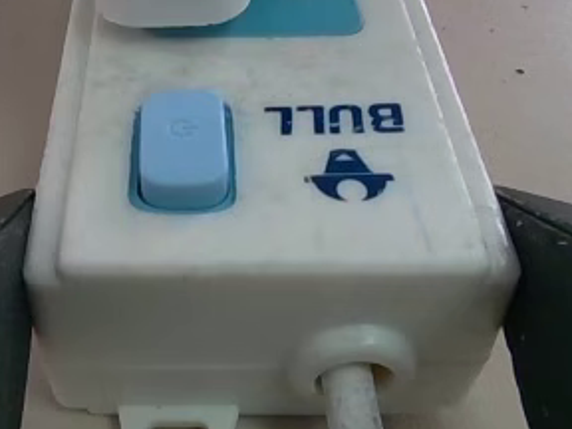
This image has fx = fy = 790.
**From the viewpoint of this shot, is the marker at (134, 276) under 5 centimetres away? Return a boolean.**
There isn't a marker in this view.

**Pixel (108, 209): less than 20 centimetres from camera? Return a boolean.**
True

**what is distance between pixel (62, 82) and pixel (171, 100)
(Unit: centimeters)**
They're about 2.0 centimetres apart.

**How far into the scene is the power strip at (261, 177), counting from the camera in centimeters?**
Estimated at 9.6 centimetres.

